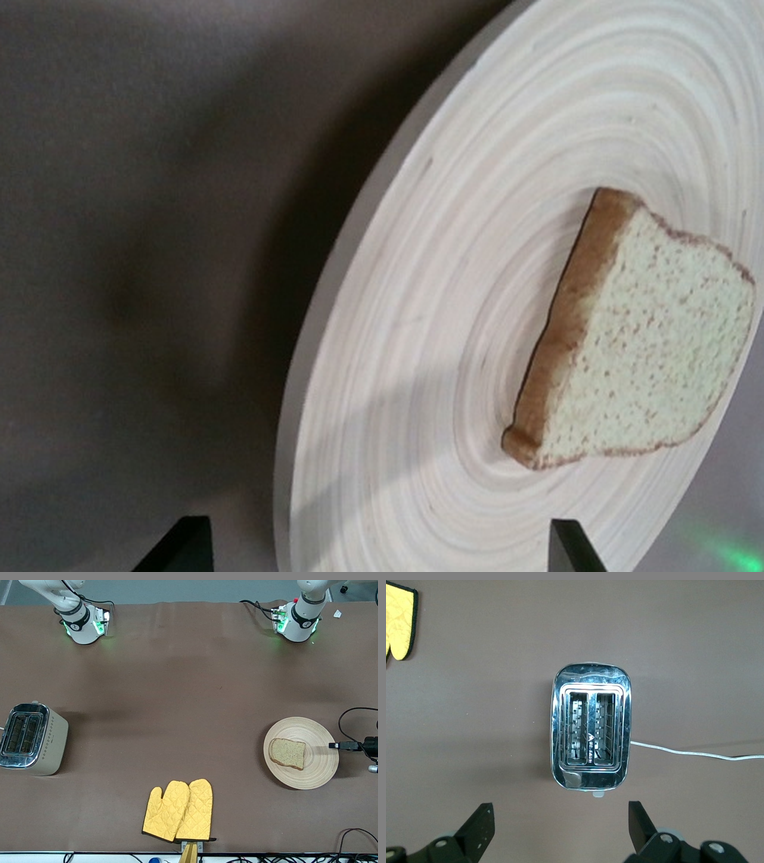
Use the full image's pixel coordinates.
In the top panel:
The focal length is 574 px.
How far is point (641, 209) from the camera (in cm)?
21.8
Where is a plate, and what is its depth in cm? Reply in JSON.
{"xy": [428, 419], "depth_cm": 20.1}
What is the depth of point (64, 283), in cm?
12.6
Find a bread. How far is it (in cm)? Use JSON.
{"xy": [638, 345], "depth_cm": 25.2}
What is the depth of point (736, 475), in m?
0.616
